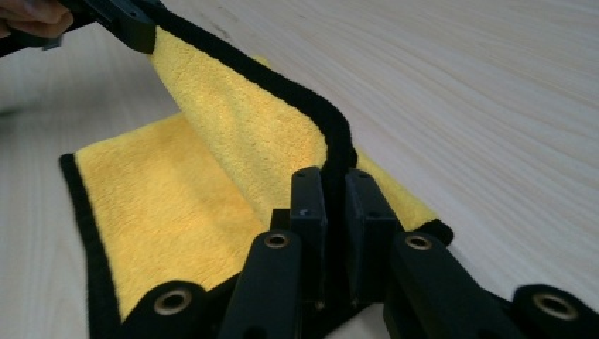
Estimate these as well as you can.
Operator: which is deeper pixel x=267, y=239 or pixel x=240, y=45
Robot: pixel x=240, y=45
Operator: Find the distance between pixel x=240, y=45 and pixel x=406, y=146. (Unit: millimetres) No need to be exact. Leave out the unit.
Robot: 211
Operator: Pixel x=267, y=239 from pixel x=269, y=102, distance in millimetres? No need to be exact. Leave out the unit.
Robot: 67
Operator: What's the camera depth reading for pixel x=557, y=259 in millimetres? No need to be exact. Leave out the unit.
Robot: 146
